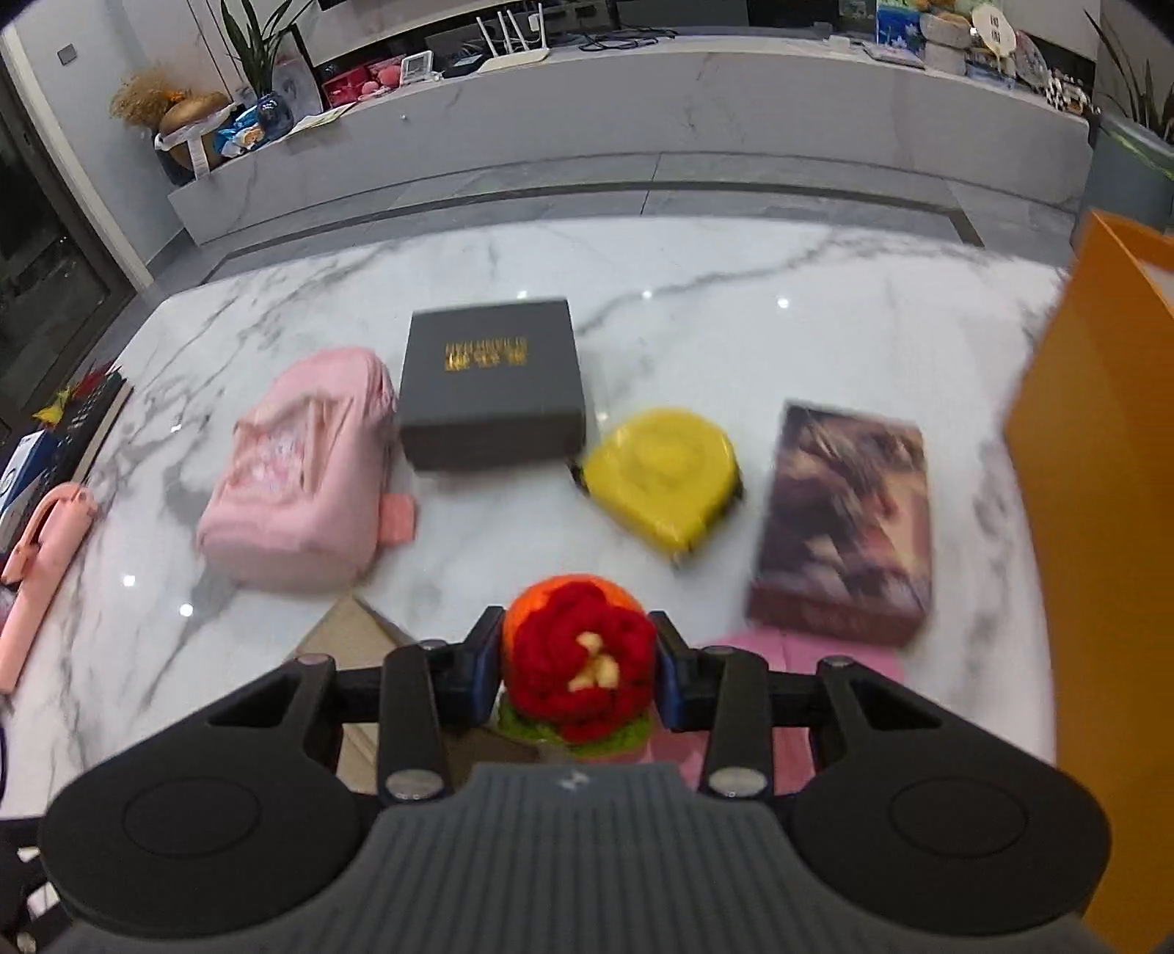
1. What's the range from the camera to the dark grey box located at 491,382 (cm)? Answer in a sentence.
In camera coordinates, the dark grey box located at 491,382 has a depth of 21 centimetres.
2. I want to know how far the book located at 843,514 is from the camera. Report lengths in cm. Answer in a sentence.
Measured from the camera, the book located at 843,514 is 15 centimetres away.
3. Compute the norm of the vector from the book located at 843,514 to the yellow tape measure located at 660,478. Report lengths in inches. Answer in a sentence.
The book located at 843,514 and the yellow tape measure located at 660,478 sit about 3 inches from each other.
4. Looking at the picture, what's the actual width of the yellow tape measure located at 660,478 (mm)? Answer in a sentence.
The breadth of the yellow tape measure located at 660,478 is about 54 millimetres.
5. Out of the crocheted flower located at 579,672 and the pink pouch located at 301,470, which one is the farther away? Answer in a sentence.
Between the crocheted flower located at 579,672 and the pink pouch located at 301,470, the greater distance from the camera belongs to the pink pouch.
